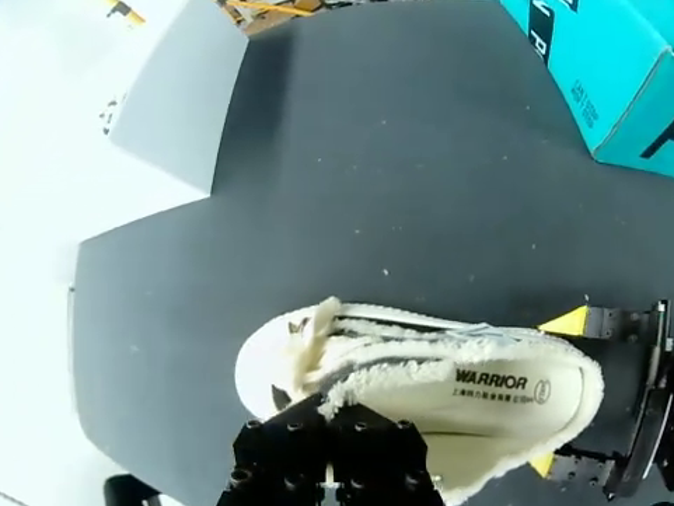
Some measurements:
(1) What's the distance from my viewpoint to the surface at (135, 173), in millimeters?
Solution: 228 millimeters
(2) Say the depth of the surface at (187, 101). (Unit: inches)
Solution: 10.2 inches
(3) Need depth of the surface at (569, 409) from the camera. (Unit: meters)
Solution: 0.130 meters
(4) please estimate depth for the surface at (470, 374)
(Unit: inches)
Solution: 6.7 inches
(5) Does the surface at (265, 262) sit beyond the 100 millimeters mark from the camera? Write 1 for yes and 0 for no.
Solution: 1
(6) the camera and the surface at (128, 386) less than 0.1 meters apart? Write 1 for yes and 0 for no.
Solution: 0
